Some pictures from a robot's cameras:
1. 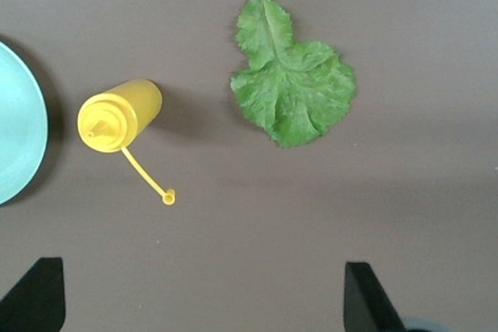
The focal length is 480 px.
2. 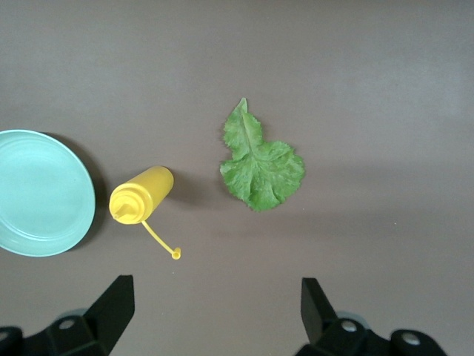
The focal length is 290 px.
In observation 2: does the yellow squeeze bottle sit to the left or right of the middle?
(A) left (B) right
A
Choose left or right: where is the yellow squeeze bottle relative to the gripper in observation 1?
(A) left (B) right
A
